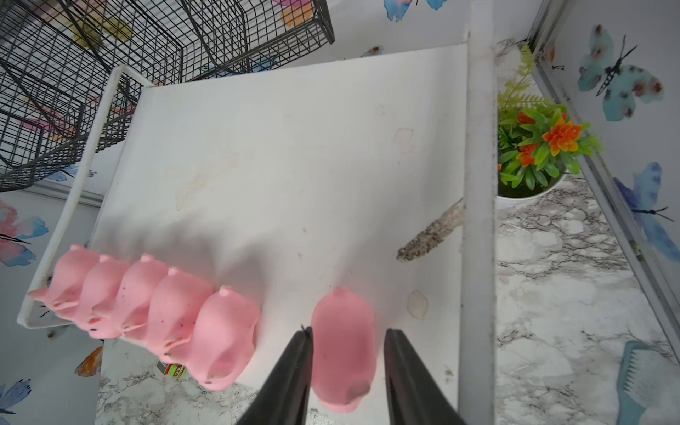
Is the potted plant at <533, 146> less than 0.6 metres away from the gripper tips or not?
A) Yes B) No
A
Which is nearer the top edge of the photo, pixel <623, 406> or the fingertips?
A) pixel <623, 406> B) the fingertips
B
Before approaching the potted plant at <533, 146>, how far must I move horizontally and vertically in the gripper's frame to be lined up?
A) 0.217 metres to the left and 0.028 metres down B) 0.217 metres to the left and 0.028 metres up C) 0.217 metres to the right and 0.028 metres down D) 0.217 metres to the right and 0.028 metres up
D
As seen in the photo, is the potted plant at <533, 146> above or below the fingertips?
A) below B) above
B
